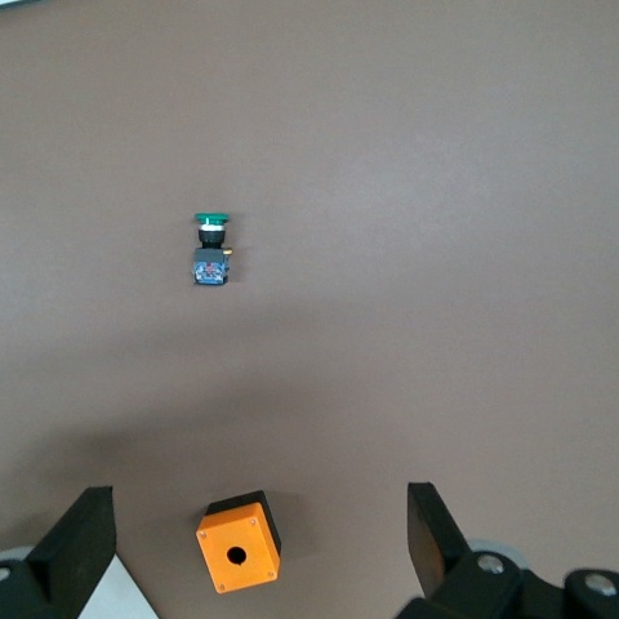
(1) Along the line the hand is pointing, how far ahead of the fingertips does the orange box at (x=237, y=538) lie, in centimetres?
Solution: About 36.4 centimetres along the axis.
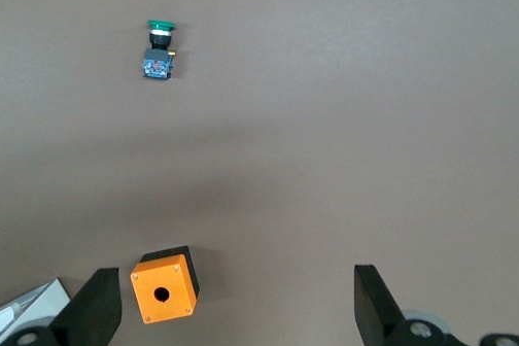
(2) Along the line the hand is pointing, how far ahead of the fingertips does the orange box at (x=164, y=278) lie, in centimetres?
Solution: About 37.2 centimetres along the axis.
